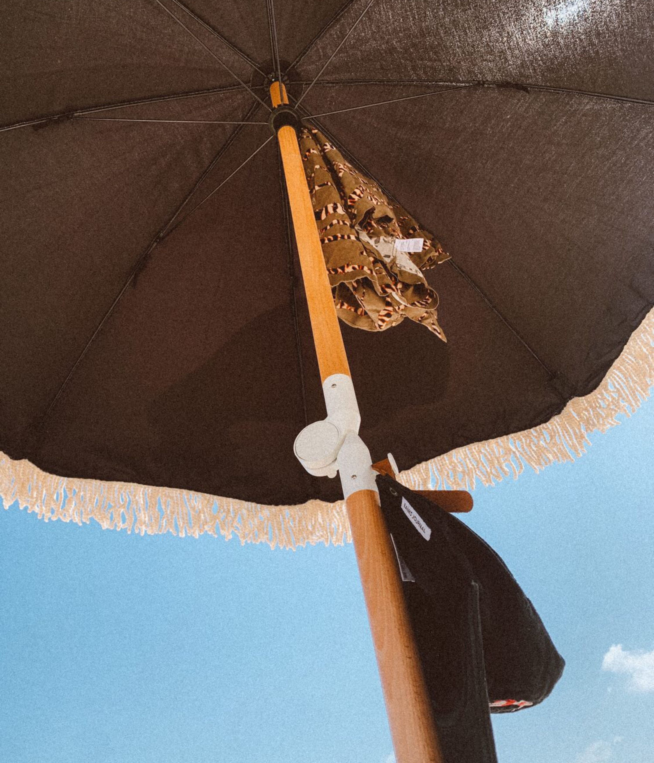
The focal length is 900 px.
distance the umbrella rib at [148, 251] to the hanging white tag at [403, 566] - 97 cm.
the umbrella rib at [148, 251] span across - 1 cm.
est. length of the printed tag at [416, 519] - 5 cm.
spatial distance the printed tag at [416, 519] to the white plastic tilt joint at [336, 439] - 14 cm.
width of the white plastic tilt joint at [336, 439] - 7 cm.
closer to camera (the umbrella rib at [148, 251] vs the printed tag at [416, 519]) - The printed tag.
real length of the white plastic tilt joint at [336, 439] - 14 cm.
